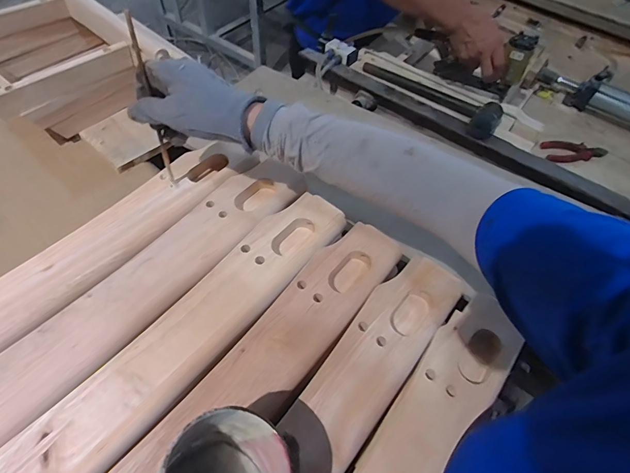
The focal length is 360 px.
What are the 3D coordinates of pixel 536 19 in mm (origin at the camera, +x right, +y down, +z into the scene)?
(620, -606, 1010)

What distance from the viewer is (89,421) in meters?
0.295

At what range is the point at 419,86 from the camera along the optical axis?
814 mm

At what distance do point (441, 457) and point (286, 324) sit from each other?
0.562 feet

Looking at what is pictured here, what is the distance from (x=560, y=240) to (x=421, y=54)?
0.994m

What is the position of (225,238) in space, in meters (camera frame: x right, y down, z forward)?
(-0.100, 0.003, 0.402)

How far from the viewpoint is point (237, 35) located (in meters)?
2.205

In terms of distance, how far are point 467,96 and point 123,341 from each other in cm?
87.8

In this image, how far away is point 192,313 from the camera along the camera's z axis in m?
0.350

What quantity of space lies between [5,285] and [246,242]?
233 millimetres

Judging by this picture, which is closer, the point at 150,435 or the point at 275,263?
the point at 150,435

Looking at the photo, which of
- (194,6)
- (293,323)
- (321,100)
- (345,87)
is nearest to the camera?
(293,323)

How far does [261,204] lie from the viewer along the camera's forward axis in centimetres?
43.6

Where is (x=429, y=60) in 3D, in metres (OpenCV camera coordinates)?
(0.332, -0.509, 1.047)

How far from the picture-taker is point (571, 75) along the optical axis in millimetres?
981

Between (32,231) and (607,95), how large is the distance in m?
1.306

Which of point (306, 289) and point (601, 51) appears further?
point (601, 51)

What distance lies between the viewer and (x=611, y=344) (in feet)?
0.681

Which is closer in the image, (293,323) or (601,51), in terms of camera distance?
(293,323)

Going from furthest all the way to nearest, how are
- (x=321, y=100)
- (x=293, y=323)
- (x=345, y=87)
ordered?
(x=345, y=87) → (x=321, y=100) → (x=293, y=323)

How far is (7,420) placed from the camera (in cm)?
29.1

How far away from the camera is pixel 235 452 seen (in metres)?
0.269

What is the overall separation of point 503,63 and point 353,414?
0.766 m
